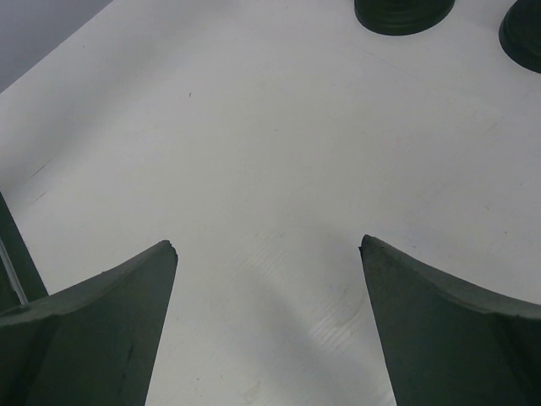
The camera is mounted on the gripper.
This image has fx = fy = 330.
If you stretched a string from the point at (x=493, y=277) straight to the point at (x=116, y=275), how long would it be?
Answer: I get 27.7 cm.
Quick one: depth of the point at (x=493, y=277)?
Answer: The camera is 26.0 cm from the point at (x=493, y=277).
What's the depth of the point at (x=341, y=116) in this frame?
Answer: About 35.2 cm.
So how far away from us is the point at (x=469, y=299) in this picture?
Answer: Roughly 7.7 cm from the viewpoint.
From where this photo was taken, how far away is the point at (x=30, y=66)?
Answer: 59.7 cm, roughly.
